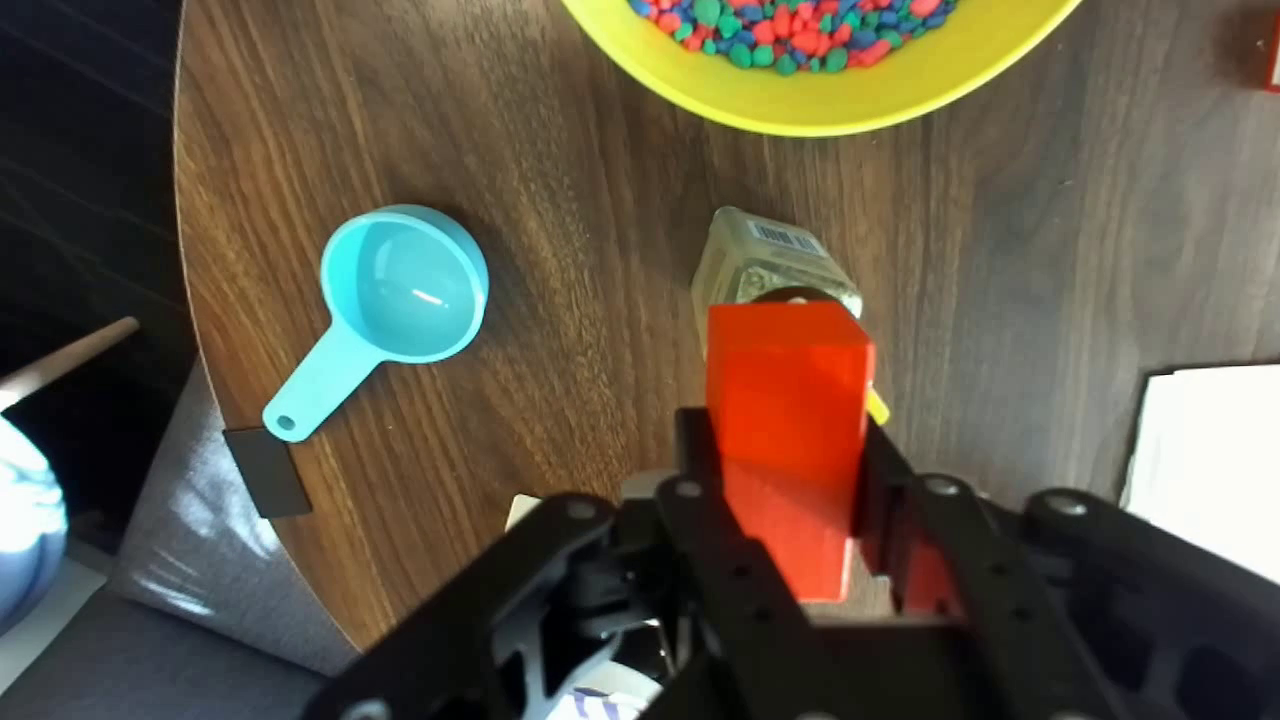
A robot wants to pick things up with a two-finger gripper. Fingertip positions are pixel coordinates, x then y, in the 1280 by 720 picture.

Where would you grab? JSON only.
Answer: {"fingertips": [[307, 312], [517, 301]]}

